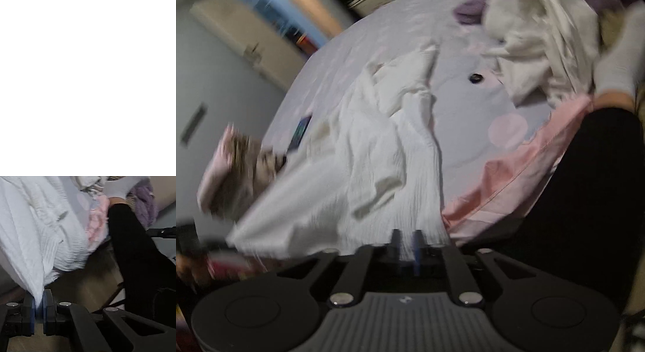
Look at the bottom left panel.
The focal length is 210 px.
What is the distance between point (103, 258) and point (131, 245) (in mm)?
905

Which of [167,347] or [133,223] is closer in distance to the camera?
[167,347]

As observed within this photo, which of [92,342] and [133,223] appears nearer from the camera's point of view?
[92,342]

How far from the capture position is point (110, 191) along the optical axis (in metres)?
0.801

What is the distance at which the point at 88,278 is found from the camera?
51.15 inches

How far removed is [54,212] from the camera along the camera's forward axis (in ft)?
1.520

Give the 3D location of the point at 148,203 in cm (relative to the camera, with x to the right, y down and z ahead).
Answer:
(32.5, -30.4, 104.8)

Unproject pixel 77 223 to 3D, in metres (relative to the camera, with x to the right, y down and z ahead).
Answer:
(-0.025, -0.099, 0.519)

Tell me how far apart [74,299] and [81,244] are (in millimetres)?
659

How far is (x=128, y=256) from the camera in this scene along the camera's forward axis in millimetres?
607

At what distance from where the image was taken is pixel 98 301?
127.2 cm

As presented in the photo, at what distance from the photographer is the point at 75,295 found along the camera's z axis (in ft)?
3.735

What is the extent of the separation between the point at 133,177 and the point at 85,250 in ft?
1.769

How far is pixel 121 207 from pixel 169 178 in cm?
61.8

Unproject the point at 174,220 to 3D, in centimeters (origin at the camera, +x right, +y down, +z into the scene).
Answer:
(56.4, -25.6, 126.1)

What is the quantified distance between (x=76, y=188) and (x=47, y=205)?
25.3 centimetres

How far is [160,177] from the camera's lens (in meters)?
1.147

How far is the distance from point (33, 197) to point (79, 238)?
0.471ft

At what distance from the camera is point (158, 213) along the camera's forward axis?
4.239 ft

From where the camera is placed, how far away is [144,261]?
1.897ft
